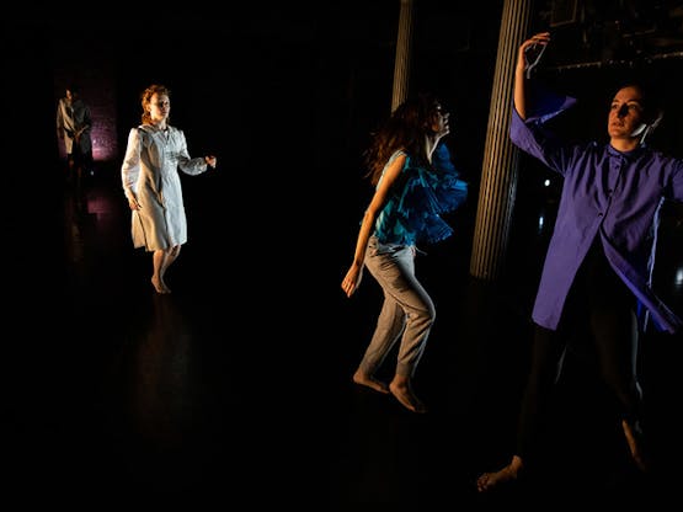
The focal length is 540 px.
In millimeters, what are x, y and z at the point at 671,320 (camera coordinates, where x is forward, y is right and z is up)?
(2120, 1275, -250)

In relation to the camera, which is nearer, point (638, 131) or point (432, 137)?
point (638, 131)

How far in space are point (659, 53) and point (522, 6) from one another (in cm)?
334

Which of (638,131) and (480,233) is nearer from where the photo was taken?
(638,131)

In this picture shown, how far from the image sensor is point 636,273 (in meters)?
2.06

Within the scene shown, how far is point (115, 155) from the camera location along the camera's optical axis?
13.1m

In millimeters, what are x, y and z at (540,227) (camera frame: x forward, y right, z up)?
(7857, 2871, 417)

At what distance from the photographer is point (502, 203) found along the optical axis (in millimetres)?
5383

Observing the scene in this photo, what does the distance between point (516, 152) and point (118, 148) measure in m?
10.6

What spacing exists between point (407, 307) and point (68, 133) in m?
9.81

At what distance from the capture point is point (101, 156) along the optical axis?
12994mm

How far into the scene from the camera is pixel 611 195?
6.84ft

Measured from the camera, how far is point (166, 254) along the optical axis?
4.60 m

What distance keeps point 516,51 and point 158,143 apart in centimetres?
331

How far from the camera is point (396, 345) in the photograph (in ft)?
12.7

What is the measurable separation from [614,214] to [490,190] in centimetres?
340

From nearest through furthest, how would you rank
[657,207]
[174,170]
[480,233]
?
[657,207], [174,170], [480,233]

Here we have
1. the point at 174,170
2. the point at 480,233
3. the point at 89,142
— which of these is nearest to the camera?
the point at 174,170

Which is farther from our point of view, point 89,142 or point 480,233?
point 89,142

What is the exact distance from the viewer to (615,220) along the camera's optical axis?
81.4 inches

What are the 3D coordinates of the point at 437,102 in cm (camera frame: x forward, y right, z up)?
(270, 48, 76)

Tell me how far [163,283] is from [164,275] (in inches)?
16.3

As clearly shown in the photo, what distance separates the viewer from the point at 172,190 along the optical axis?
447 centimetres
